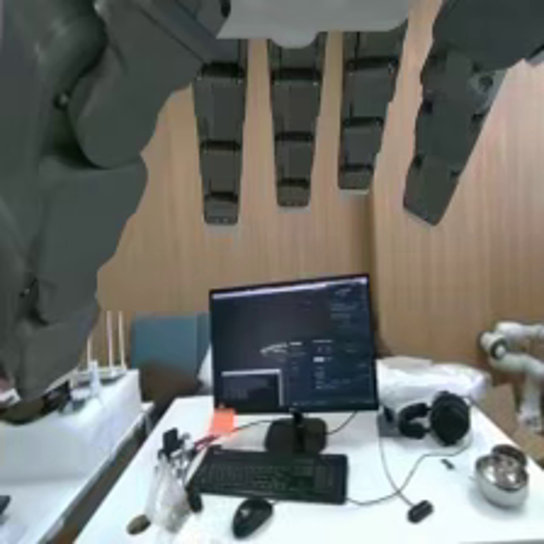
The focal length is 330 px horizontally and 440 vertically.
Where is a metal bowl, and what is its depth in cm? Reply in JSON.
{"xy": [503, 479], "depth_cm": 78.5}
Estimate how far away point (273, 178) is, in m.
2.818
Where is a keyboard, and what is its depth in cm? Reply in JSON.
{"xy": [275, 477], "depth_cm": 92.8}
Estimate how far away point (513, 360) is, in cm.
240.3
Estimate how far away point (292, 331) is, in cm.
109.8
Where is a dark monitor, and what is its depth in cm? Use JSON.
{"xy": [302, 346], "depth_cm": 109.0}
